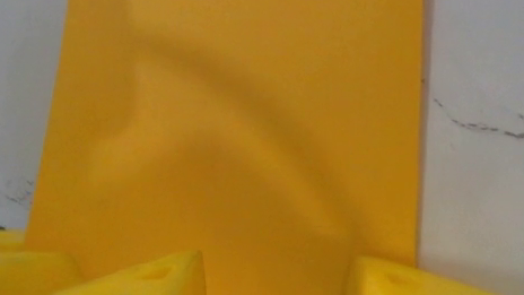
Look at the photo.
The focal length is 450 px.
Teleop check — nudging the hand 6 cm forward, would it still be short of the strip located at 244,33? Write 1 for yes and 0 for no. 0
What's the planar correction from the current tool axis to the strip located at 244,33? left 0.8 cm; up 4.4 cm
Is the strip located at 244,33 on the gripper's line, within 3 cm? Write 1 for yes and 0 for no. 0
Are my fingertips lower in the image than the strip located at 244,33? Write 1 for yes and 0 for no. 1
